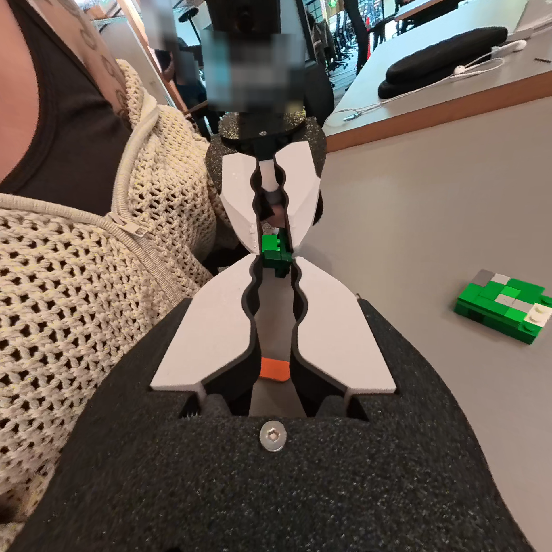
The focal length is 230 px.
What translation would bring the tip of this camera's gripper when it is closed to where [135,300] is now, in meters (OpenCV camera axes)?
(-0.107, 0.028, 0.033)

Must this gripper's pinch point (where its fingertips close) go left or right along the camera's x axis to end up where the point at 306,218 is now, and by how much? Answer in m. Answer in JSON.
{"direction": "right", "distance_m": 0.019}

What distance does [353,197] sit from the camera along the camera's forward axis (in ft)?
1.060

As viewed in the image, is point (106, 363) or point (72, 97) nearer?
point (106, 363)

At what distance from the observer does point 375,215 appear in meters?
0.277

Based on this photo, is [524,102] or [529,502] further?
[524,102]

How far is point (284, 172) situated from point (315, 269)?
0.276 feet

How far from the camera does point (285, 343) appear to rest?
20.2 centimetres

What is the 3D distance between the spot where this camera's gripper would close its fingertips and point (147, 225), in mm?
130

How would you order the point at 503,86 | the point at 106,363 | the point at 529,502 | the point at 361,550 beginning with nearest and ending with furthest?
the point at 361,550
the point at 529,502
the point at 106,363
the point at 503,86

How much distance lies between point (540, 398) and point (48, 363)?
0.268 metres

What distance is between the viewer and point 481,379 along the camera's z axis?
136mm

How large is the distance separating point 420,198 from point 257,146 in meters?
0.200

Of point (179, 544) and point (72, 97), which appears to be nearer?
point (179, 544)

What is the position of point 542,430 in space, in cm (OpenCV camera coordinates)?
(13.1, 7.6, 11.4)

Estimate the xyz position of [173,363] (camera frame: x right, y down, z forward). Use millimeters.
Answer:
(-30, 26, 68)

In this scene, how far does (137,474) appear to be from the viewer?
44 millimetres

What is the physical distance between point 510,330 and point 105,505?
0.661ft

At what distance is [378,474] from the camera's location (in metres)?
0.044

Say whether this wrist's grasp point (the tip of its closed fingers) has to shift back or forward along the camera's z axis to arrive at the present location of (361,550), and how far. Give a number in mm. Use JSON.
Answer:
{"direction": "back", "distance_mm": 107}

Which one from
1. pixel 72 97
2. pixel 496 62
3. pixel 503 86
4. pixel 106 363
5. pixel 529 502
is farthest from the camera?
pixel 496 62

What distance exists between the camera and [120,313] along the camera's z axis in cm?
16.7

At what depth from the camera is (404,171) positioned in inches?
12.52

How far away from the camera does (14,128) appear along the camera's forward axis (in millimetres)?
162

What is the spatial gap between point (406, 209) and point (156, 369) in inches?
11.34

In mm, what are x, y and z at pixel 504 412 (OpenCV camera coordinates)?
(121, 72, 123)

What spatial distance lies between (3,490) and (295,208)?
233mm
